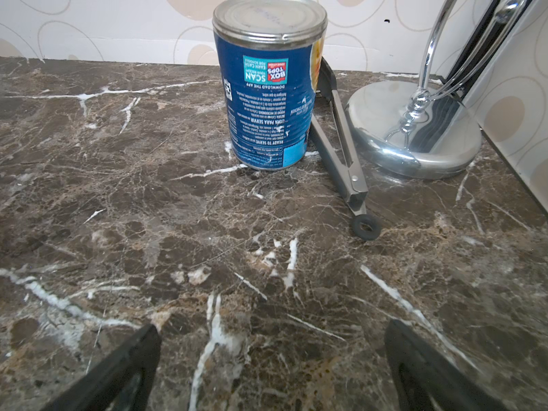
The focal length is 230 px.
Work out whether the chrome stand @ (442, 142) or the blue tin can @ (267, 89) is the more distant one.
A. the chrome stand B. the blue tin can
A

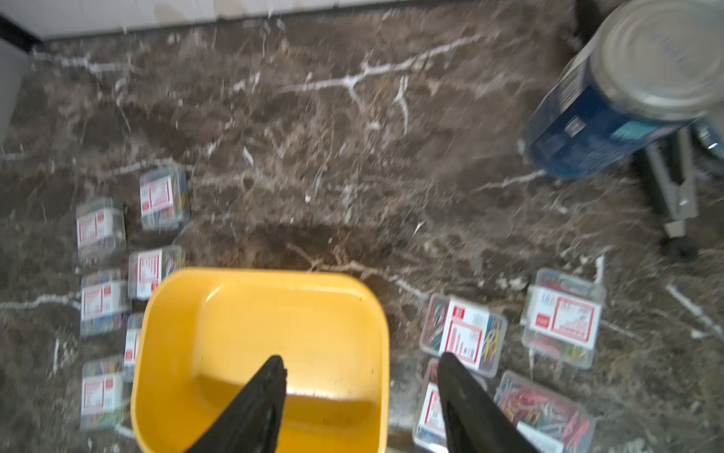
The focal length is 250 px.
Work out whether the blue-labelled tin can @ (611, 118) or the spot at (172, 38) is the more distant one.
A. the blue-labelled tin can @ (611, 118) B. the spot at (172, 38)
B

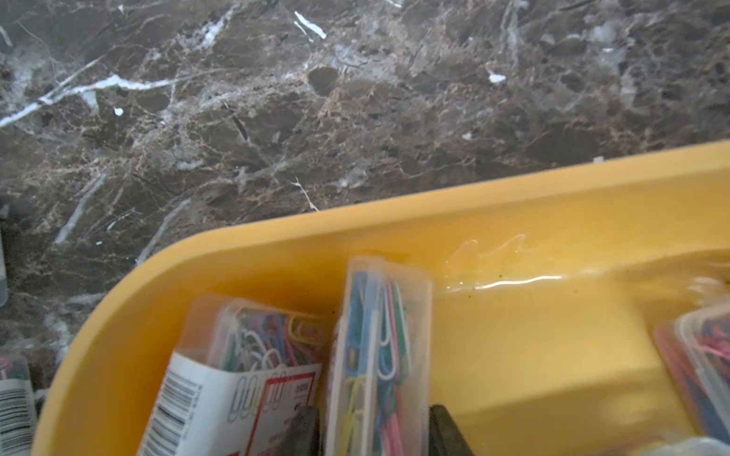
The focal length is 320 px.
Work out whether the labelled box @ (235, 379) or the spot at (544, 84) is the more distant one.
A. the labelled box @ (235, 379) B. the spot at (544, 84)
B

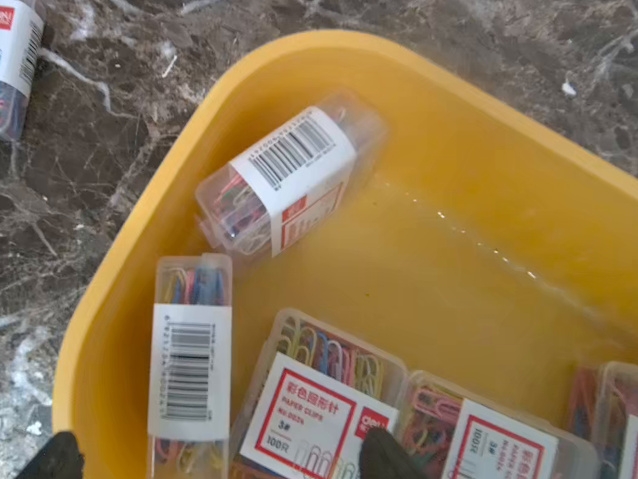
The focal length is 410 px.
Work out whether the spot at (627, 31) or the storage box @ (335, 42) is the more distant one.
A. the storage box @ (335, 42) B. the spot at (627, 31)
B

